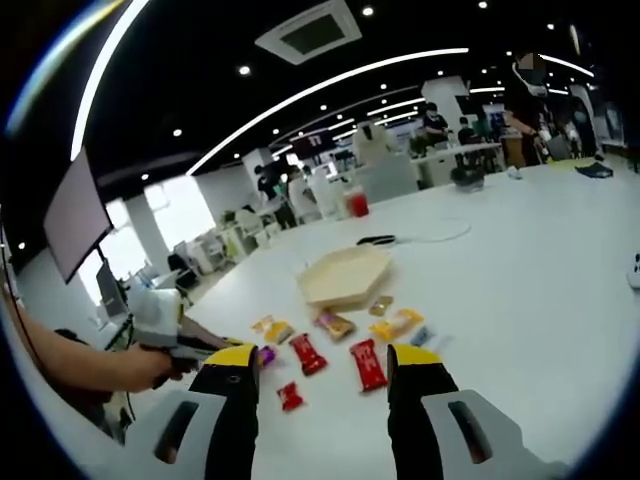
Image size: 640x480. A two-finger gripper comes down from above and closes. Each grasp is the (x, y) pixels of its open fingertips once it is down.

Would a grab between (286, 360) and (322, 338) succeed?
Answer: Yes

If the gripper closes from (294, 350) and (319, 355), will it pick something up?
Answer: No

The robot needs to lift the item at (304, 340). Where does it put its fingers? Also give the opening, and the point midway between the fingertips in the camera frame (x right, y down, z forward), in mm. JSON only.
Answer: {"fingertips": [[293, 360], [319, 345]], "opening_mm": 49, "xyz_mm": [-28, 163, 300]}

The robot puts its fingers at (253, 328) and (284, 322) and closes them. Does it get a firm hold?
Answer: No

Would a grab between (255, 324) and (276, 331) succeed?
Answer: No

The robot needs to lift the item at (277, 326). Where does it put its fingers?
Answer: [[260, 335], [278, 318]]

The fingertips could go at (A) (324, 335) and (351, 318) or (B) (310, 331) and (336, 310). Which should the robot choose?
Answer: A

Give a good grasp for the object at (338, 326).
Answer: [[321, 335], [346, 316]]

